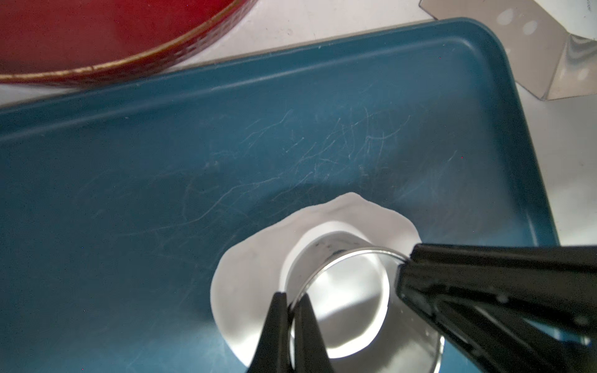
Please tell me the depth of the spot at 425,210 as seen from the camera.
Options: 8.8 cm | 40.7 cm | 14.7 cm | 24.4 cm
14.7 cm
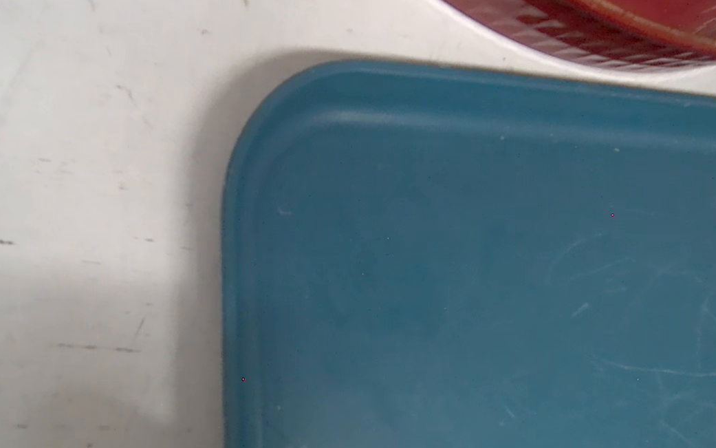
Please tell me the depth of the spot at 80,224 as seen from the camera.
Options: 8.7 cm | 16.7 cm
8.7 cm
